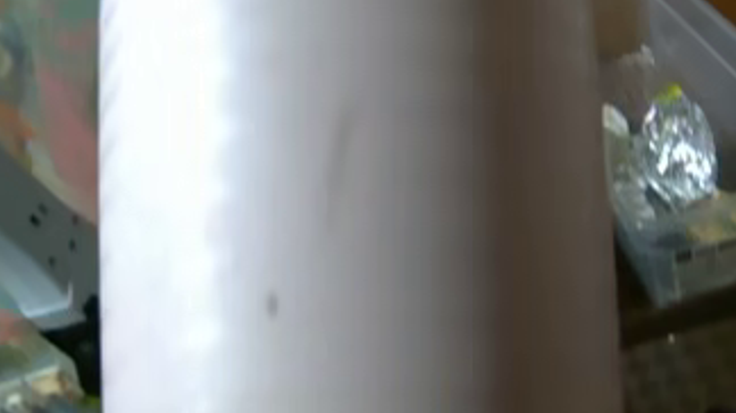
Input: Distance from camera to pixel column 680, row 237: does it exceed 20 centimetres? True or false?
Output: True
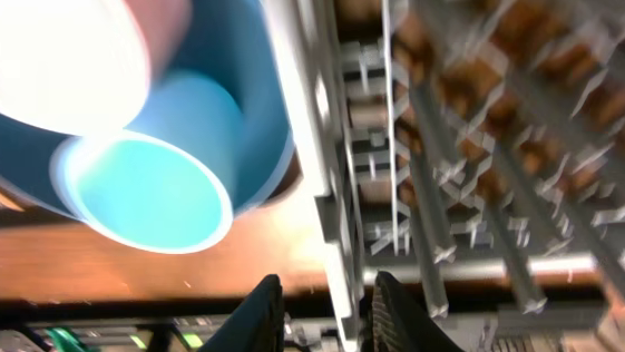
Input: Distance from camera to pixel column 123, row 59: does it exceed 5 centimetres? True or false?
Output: True
